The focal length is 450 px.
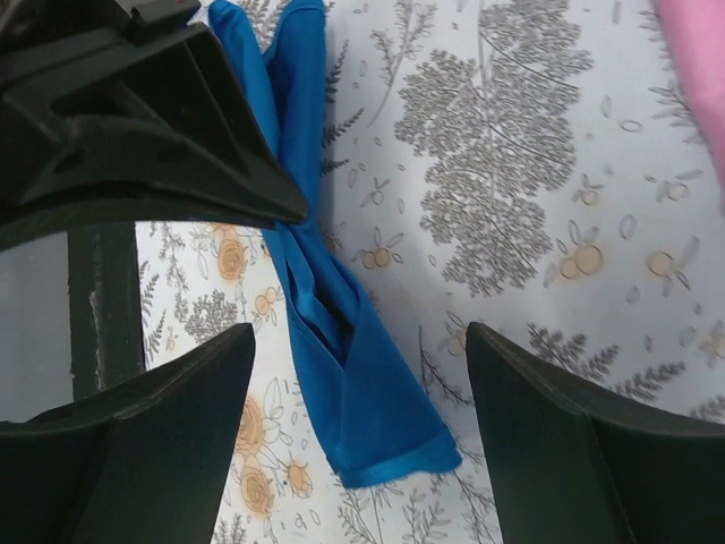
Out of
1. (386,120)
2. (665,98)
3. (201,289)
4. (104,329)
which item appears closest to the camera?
(665,98)

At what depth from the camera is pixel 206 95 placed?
0.488ft

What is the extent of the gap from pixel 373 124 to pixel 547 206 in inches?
4.01

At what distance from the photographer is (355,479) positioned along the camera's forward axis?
181 mm

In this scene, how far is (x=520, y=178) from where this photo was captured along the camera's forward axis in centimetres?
19.0

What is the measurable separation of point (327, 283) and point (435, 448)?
0.078 meters

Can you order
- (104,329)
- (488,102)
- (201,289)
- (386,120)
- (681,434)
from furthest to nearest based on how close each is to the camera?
(104,329) > (201,289) > (386,120) > (488,102) > (681,434)

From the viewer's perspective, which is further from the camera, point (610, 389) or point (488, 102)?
point (488, 102)

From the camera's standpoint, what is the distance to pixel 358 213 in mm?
238

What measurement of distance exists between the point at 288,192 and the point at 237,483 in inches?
7.91

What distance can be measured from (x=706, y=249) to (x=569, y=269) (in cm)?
4.5

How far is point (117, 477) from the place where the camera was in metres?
0.068

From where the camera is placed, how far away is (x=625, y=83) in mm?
169

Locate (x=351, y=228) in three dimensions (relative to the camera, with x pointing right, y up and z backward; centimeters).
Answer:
(-0.6, 2.6, -24.0)

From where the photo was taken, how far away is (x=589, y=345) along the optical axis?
0.565ft

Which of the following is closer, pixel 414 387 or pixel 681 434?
pixel 681 434

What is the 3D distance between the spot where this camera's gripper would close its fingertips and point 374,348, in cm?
3.0

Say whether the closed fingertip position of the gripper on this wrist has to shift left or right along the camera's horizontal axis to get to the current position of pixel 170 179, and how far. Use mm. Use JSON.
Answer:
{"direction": "left", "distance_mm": 56}

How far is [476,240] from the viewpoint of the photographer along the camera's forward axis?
0.200m

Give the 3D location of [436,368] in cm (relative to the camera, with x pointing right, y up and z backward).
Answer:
(3.5, -4.3, -20.9)

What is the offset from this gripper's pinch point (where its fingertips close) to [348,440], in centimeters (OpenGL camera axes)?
(-0.4, -4.6, -2.7)

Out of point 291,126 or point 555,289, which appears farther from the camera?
point 291,126

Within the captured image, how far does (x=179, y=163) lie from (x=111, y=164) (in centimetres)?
2.2

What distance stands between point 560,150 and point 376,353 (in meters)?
0.112

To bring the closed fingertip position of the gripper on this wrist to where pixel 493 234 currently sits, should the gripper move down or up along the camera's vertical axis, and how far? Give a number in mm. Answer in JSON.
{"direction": "up", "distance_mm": 38}

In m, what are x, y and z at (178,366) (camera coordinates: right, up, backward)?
(-0.043, -0.021, -0.103)

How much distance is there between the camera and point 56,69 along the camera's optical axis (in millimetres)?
90
